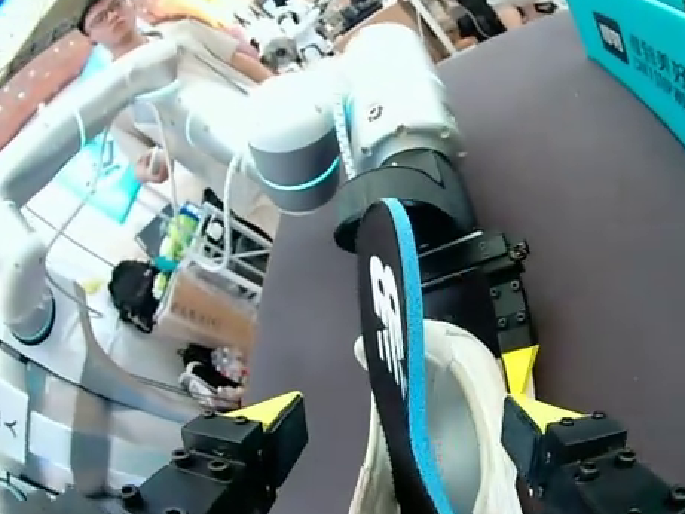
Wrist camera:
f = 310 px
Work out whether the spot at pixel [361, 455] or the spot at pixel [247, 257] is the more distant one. spot at pixel [247, 257]
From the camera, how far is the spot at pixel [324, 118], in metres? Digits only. 0.276
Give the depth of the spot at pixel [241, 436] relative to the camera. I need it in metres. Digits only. 0.074
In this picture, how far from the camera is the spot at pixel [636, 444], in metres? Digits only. 0.099
